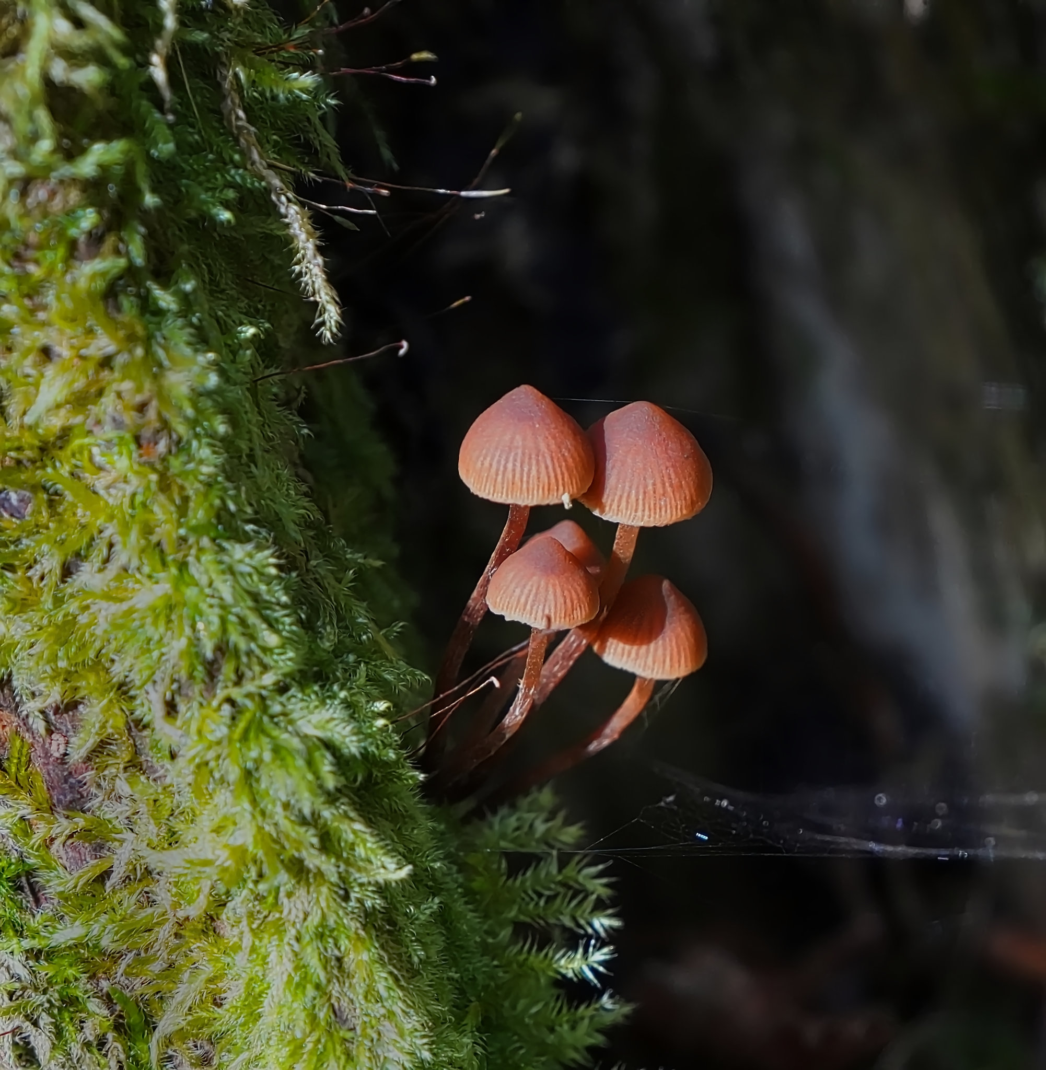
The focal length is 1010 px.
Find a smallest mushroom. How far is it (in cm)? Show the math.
Position in the image: (540, 608)
Endpoints: (452, 779), (561, 544)
Span in the image = √((561 - 452)² + (779 - 544)²) = 259 px
Physical span ≈ 2.6 cm
Distance from the camera = focal length · physical span / span in the image = 1010 · 2.6 / 259 = 10.1 cm
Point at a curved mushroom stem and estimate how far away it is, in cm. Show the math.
Position in the image: (474, 612)
Endpoints: (429, 739), (521, 505)
Span in the image = √((521 - 429)² + (739 - 505)²) = 251 px
Physical span ≈ 2.9 cm
Distance from the camera = focal length · physical span / span in the image = 1010 · 2.9 / 251 = 11.7 cm
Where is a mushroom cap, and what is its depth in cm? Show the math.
Position in the image: (646, 469)
Endpoints: (601, 419), (691, 516)
Span in the image = √((691 - 601)² + (516 - 419)²) = 132 px
Physical span ≈ 1.3 cm
Distance from the camera = focal length · physical span / span in the image = 1010 · 1.3 / 132 = 9.9 cm
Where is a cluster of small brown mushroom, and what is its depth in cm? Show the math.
Position in the image: (570, 566)
Endpoints: (512, 791), (612, 412)
Span in the image = √((612 - 512)² + (791 - 412)²) = 392 px
Physical span ≈ 4.0 cm
Distance from the camera = focal length · physical span / span in the image = 1010 · 4.0 / 392 = 10.3 cm
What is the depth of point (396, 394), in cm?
14.8
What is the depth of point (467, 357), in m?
0.155
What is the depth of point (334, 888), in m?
0.087
